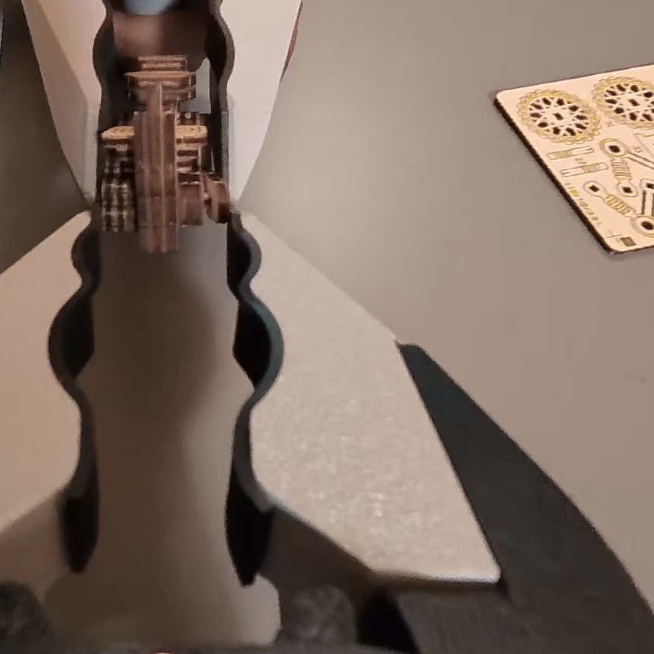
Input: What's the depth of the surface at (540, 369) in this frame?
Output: 235 mm.
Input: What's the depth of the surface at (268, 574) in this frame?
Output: 79 mm.
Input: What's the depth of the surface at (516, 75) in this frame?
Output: 311 mm.
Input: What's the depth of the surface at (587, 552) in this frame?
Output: 76 mm.
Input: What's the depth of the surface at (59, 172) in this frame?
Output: 237 mm.
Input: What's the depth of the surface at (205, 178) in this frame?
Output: 142 mm.
